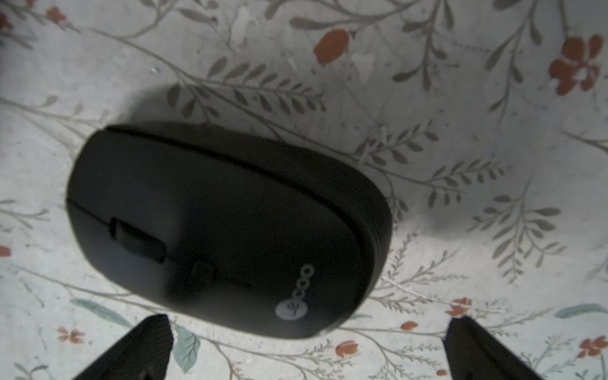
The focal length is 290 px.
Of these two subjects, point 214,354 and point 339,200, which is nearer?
point 339,200

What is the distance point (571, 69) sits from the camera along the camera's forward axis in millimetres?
91

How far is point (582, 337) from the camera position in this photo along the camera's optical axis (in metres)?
0.166

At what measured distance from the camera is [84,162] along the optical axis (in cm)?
7.9

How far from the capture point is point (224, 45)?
8.0 centimetres

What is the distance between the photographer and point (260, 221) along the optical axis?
3.07 inches

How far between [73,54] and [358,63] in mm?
79

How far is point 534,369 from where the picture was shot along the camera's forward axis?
179 mm

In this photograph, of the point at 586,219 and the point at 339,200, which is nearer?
the point at 339,200

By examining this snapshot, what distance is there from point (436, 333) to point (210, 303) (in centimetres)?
12.0

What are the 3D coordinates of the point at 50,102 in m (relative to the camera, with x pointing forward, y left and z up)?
(0.085, 0.073, 0.024)

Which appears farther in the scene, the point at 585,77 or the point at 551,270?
the point at 551,270

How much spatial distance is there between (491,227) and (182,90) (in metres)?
0.127

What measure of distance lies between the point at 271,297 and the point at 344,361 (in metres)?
0.095

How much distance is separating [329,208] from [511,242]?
98 mm

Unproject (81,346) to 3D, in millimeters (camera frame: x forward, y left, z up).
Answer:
(136, 96, -63)

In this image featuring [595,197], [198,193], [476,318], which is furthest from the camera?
[476,318]

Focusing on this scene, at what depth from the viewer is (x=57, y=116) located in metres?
0.087

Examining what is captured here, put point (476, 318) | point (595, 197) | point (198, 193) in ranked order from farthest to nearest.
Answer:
1. point (476, 318)
2. point (595, 197)
3. point (198, 193)

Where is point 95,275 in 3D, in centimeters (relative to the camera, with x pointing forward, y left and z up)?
(11.7, 7.9, -3.0)

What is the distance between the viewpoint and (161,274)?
0.086 metres

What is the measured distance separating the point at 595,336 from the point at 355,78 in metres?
0.199

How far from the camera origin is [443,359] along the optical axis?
0.165 meters
